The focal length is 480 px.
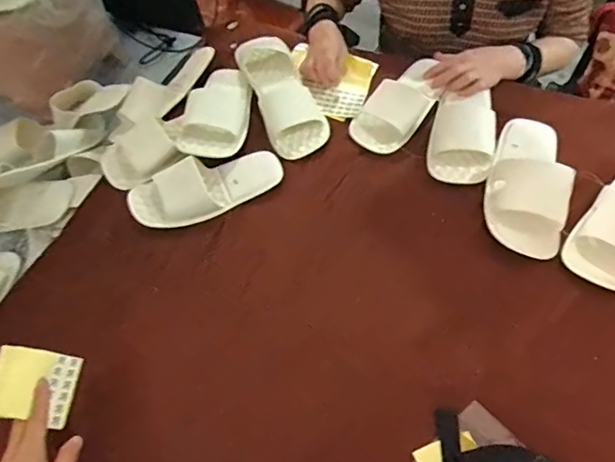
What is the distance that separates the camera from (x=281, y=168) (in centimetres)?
78.8

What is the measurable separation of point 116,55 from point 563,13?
2.962 ft

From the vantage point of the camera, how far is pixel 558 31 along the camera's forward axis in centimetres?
92.2

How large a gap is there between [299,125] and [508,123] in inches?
14.00

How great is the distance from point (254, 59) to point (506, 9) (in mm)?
477

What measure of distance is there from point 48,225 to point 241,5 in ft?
3.232

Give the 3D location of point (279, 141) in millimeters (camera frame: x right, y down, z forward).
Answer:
(-46, -150, 818)

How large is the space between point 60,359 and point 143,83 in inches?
20.47

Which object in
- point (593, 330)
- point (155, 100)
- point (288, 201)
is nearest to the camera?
point (593, 330)

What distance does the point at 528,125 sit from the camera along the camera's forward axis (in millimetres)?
807

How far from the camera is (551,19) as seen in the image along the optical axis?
2.976 feet

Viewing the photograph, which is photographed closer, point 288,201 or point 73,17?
point 288,201

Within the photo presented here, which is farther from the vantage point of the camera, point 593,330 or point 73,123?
point 73,123

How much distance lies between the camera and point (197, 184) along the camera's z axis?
76.3cm

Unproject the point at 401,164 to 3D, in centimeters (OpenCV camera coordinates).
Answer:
(15.6, -11.0, 80.4)

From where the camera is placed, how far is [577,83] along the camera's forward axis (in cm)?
133.0

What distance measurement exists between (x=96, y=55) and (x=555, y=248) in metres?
0.949

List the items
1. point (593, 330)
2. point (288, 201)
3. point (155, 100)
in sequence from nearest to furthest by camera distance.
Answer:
point (593, 330) < point (288, 201) < point (155, 100)

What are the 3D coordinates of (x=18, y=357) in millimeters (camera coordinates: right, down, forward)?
(-324, 142, 544)

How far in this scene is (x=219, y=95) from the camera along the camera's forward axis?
2.785 ft

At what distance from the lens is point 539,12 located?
0.897m

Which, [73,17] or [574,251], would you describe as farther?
[73,17]

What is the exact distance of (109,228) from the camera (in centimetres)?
73.8
